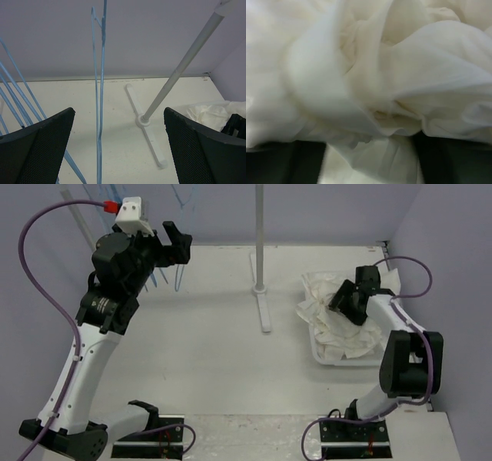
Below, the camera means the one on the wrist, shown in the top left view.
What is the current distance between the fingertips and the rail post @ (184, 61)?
0.26 metres.
